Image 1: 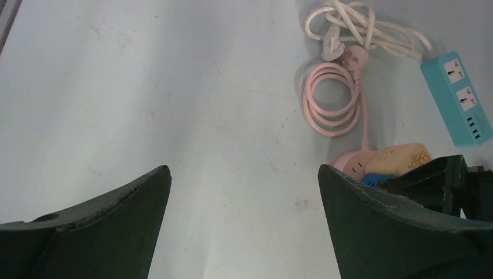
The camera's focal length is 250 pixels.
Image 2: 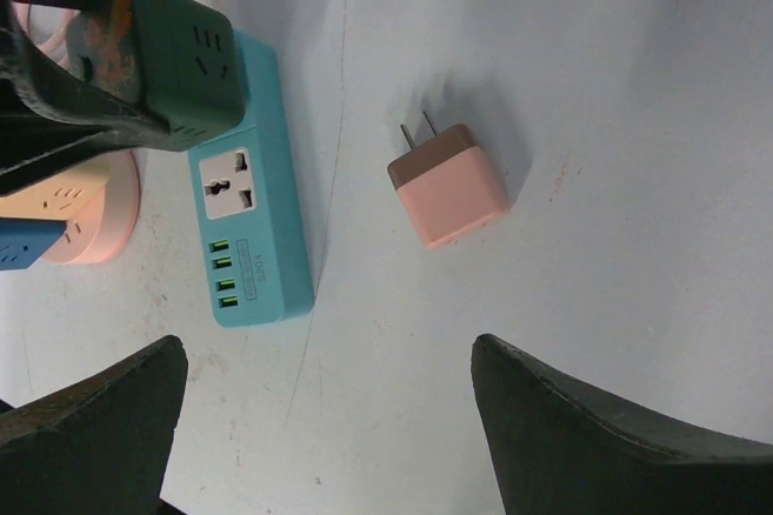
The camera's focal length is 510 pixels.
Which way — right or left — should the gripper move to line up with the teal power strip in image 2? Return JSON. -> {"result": "left"}
